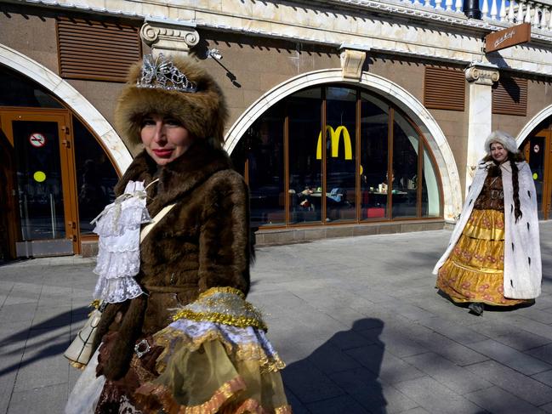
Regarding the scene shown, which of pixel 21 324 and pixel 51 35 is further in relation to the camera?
pixel 51 35

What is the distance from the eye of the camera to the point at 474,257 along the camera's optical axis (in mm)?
4719

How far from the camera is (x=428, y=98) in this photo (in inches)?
390

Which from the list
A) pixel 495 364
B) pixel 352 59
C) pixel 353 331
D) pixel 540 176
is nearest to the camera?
pixel 495 364

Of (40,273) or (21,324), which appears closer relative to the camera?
(21,324)

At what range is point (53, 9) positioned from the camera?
6.70m

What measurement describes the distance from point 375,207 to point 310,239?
6.78 ft

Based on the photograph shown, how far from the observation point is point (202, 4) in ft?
24.6

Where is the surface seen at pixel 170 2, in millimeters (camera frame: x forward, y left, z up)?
(7254, 1896, 3669)

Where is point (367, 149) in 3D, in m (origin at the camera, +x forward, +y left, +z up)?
(9.82, -2.24, 1.41)

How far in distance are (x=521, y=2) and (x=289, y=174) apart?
26.4 ft

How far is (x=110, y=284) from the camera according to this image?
5.46 feet

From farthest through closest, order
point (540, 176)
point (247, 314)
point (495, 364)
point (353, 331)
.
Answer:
1. point (540, 176)
2. point (353, 331)
3. point (495, 364)
4. point (247, 314)

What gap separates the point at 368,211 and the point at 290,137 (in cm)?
277

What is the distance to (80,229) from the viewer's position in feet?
24.2

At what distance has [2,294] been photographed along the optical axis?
17.2 ft

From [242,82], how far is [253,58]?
1.82ft

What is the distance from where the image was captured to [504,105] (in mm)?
10820

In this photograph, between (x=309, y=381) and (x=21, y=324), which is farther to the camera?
(x=21, y=324)

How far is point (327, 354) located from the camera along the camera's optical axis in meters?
3.55

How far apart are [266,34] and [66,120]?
4091mm

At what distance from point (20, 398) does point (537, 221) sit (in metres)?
5.31

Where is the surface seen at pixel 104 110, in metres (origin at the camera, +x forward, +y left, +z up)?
(7.14, 3.04, 1.70)
